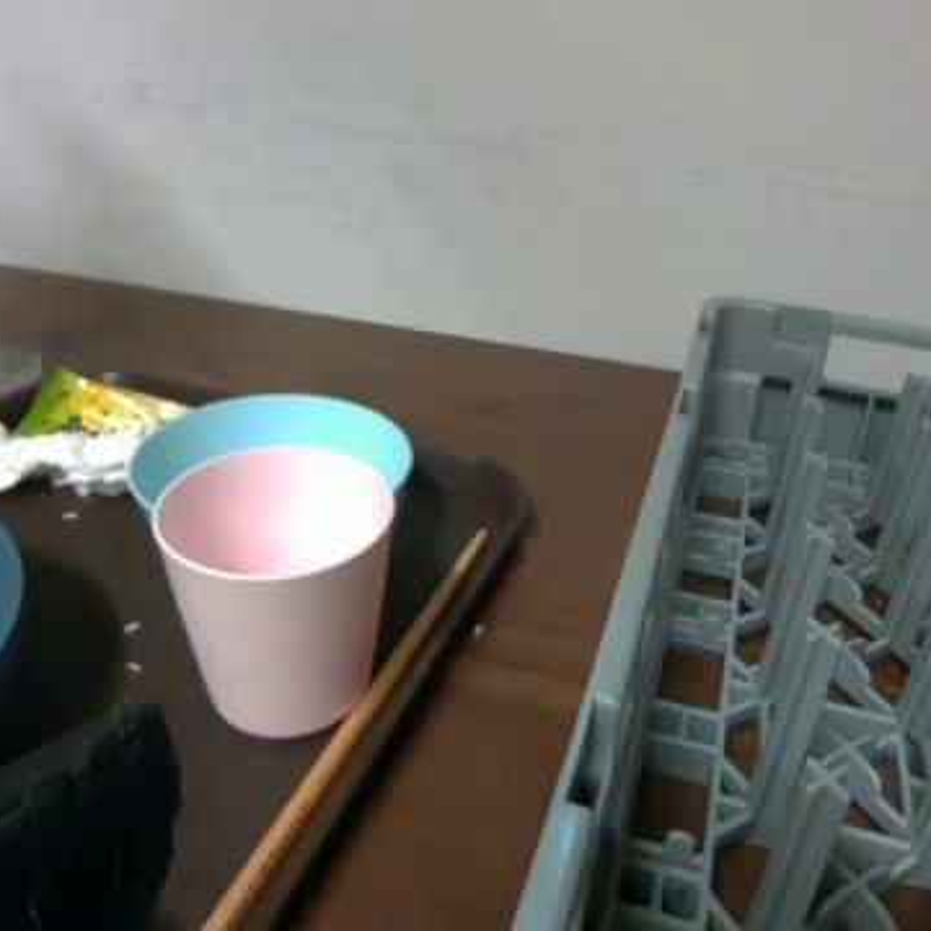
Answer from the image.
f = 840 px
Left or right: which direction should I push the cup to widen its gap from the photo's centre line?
Left
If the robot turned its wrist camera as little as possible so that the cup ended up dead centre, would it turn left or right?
Left
